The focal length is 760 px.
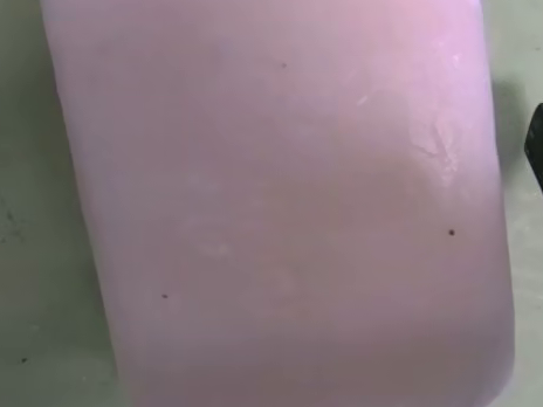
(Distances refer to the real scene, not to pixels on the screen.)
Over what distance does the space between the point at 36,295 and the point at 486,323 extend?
7.4cm

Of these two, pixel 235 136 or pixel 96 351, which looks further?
pixel 96 351

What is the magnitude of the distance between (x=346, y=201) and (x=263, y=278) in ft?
0.05

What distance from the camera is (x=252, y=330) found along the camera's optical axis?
10.9cm

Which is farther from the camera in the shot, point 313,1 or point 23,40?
point 23,40

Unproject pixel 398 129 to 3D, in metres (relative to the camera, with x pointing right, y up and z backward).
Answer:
(0.017, 0.010, -0.105)

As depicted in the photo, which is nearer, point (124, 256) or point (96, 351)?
point (124, 256)

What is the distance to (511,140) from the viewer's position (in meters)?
0.14

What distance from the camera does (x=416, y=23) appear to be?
10.2 cm

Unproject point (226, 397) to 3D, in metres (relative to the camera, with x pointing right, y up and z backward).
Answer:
(-0.007, -0.028, -0.112)

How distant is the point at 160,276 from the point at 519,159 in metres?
0.07

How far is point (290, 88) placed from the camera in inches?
3.99

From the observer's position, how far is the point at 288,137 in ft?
0.34

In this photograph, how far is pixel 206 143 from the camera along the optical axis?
10.1 centimetres

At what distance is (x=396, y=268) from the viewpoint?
4.34 inches

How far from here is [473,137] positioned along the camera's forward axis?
108 millimetres

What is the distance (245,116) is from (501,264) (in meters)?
0.04

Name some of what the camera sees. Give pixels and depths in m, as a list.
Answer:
- soap bar (276, 156): 0.103 m
